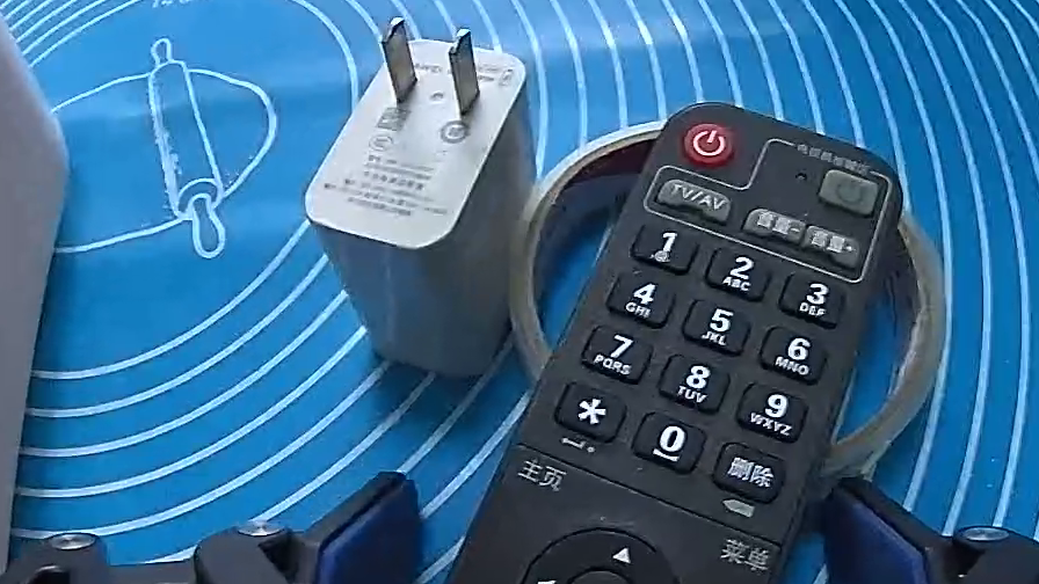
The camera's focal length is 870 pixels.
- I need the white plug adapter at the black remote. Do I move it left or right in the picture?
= right
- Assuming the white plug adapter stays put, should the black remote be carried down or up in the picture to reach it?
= up
